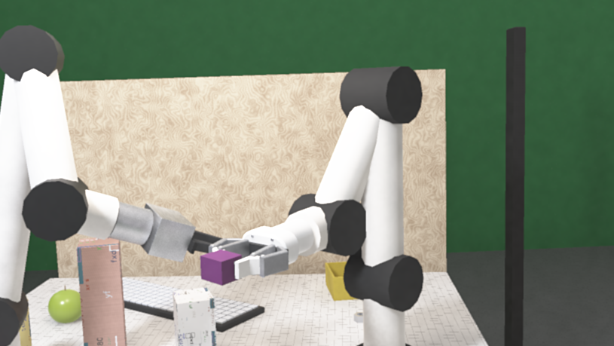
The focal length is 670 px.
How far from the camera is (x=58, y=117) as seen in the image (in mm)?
897

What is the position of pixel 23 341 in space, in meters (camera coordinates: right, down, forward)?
(-0.459, 0.274, 1.092)

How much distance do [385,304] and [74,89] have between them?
3.479 ft

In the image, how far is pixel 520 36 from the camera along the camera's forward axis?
8.621ft

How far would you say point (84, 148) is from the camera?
1.718 metres

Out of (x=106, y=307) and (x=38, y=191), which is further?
(x=106, y=307)

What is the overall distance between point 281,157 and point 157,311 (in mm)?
514

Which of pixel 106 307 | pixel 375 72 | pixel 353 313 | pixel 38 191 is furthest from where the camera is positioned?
pixel 353 313

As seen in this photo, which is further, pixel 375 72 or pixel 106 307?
pixel 106 307

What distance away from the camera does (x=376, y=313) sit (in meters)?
1.041

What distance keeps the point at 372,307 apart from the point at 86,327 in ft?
1.547

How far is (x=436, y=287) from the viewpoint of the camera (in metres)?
1.519

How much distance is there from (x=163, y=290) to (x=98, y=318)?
0.391 meters

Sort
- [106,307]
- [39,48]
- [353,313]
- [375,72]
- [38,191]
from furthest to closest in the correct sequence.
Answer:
1. [353,313]
2. [106,307]
3. [375,72]
4. [39,48]
5. [38,191]

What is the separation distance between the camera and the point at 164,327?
4.330 ft

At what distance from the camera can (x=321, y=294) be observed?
1.496 meters

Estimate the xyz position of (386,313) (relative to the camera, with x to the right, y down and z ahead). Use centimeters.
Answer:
(12.2, 21.6, 103.8)

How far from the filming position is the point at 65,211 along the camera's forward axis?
845 millimetres

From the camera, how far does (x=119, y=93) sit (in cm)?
169.5

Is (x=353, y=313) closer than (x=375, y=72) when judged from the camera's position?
No

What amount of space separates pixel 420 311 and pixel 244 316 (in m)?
0.354

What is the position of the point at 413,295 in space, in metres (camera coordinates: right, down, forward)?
(0.164, 0.190, 1.044)

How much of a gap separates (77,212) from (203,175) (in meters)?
0.866
